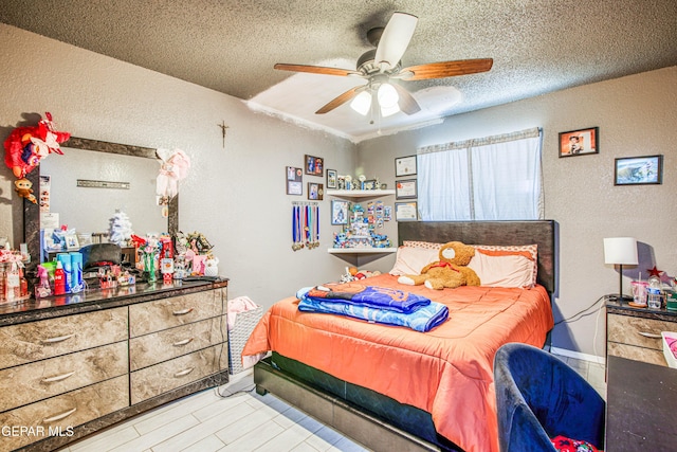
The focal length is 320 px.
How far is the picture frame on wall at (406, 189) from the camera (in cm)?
433.6
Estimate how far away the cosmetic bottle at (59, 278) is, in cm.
209.6
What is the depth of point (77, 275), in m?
2.17
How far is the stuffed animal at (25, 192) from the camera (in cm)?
207.2
